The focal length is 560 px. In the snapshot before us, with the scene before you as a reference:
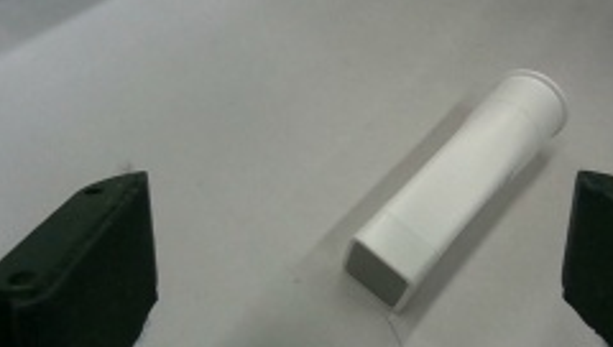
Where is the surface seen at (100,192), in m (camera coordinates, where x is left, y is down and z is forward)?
(0.033, 0.003, 0.089)

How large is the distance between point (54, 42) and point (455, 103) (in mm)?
144

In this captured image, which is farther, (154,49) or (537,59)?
(537,59)

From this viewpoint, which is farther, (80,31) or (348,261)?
(80,31)

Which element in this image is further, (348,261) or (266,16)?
(266,16)

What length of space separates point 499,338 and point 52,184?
13.1cm

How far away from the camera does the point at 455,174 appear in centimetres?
15.3

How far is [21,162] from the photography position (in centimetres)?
16.1

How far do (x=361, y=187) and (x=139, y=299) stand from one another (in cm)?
9.4

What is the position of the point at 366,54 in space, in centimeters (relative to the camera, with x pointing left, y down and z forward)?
(-2.3, -4.6, 21.2)

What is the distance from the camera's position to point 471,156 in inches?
6.19

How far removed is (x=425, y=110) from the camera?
0.648 ft

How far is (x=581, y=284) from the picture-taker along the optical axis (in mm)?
92

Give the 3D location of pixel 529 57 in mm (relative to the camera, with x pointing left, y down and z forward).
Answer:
(-92, -48, 226)

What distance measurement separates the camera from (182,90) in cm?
18.6

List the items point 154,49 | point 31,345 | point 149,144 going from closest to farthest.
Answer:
point 31,345
point 149,144
point 154,49

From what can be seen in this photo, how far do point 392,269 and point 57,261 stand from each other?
8.5 cm

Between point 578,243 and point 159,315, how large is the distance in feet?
0.321

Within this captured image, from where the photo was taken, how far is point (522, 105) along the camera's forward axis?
0.169m

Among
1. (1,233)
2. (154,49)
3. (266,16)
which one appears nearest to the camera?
(1,233)

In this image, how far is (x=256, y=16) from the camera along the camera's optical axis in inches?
8.48

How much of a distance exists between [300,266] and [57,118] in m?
0.088

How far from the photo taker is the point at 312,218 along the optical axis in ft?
0.536
